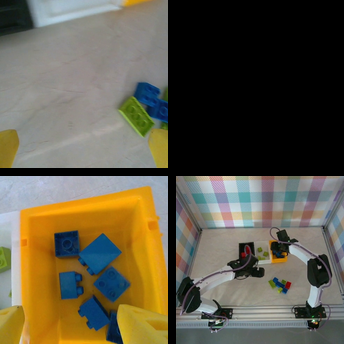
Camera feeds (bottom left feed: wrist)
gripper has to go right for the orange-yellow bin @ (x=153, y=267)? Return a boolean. True
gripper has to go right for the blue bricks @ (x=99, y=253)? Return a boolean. True
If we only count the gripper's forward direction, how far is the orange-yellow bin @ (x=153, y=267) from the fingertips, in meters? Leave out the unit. 0.026
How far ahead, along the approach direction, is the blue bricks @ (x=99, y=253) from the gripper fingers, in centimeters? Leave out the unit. 7.8
